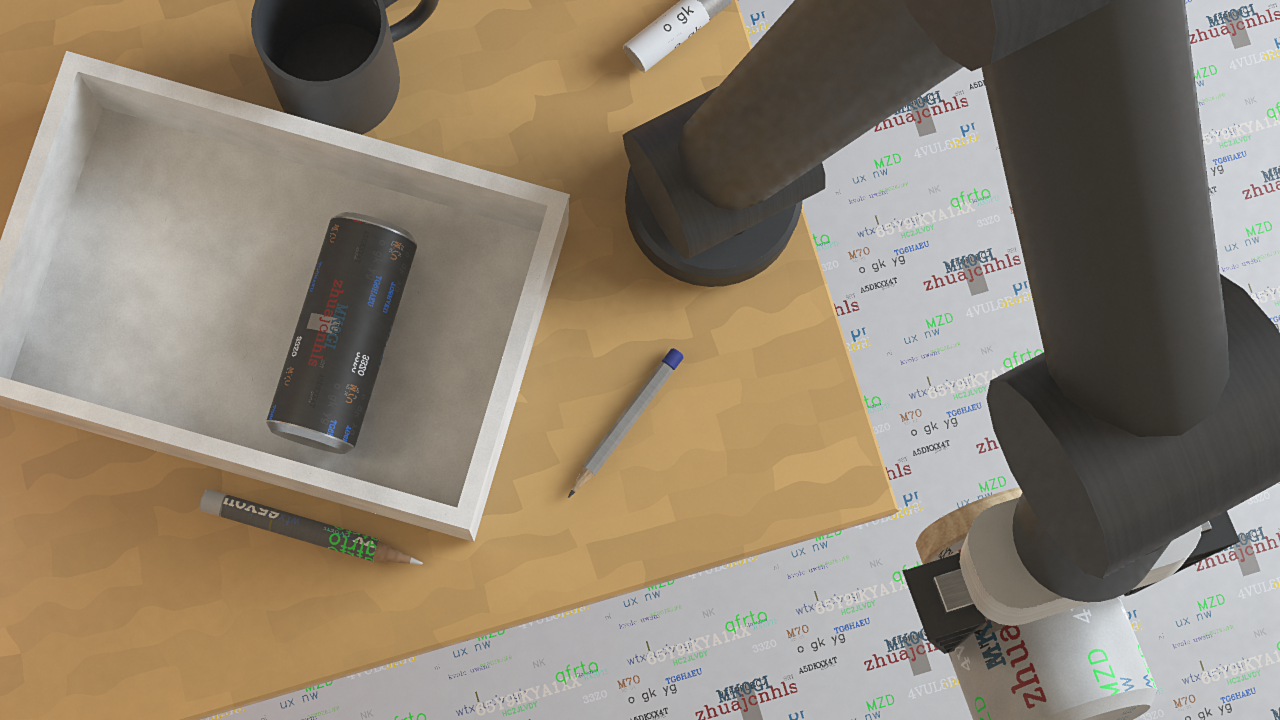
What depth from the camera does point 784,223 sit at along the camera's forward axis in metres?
1.26

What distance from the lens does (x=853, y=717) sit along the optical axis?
2.15 m

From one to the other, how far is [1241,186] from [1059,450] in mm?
1625

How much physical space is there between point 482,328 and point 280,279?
0.12 m

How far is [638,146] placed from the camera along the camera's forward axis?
1.17 meters

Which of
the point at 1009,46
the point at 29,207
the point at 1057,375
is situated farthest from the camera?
the point at 29,207

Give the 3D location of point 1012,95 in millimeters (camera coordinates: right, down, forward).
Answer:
(110, -78, 629)

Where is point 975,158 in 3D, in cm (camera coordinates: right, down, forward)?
(35.5, -21.3, 225.4)

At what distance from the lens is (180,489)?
125.4 centimetres

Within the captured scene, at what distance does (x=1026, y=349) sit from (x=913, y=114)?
0.908ft

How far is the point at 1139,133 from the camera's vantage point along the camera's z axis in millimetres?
628

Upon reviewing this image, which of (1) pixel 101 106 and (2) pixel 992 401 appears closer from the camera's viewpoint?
(2) pixel 992 401

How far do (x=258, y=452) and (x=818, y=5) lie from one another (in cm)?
52.8

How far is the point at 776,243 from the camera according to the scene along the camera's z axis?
1.26 m

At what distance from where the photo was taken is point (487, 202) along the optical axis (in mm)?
1250

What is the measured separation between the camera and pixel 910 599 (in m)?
2.17

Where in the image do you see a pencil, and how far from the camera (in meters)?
[628,418], 1.264 meters

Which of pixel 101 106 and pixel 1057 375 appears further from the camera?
pixel 101 106
